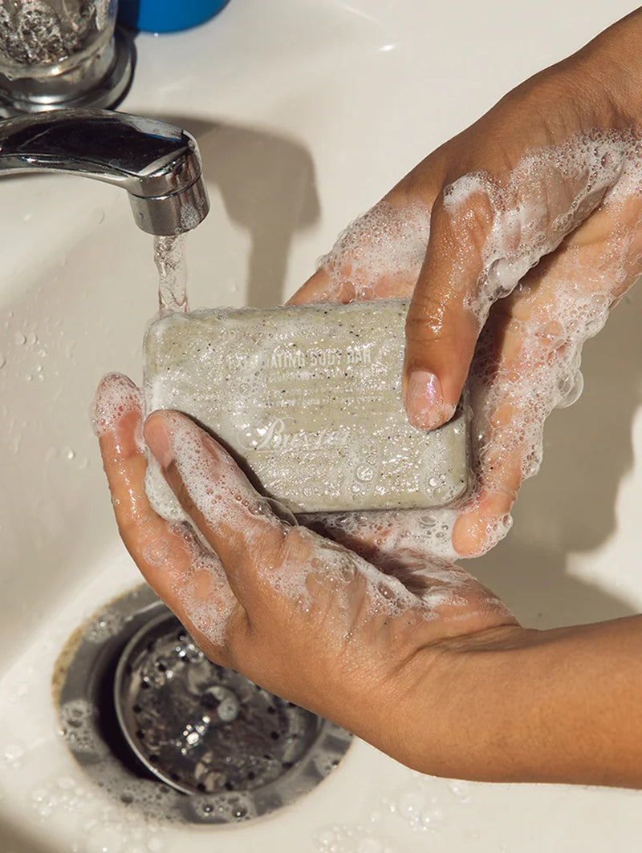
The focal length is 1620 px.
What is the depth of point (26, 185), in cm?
56.0
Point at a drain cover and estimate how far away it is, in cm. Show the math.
Position in the image: (183, 722)
Edge pixels: (59, 658), (310, 789)
Span in pixels = √((310 - 59)² + (789 - 658)²) = 283 px
Actual span ≈ 10.6 cm
Distance = focal length × actual span / span in pixels = 1620 × 10.6 / 283 = 60.7 cm
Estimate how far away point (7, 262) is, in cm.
54.1
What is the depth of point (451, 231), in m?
0.498
